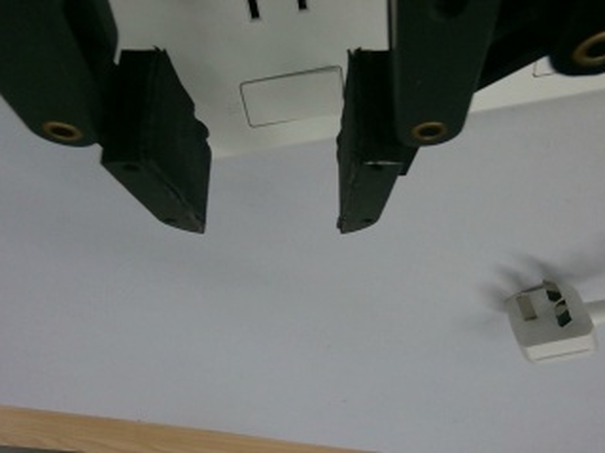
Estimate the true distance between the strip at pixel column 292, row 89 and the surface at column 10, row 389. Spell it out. nine inches
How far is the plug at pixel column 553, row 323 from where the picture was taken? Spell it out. eight inches
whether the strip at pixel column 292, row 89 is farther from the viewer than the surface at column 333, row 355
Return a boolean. false
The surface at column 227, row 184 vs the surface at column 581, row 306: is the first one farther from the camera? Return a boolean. false
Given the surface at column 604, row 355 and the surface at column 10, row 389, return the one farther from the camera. the surface at column 604, row 355
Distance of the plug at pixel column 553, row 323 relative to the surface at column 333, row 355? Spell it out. five inches
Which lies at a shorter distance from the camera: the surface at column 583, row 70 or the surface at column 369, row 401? the surface at column 583, row 70
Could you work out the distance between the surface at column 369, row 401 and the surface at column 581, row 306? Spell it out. six inches
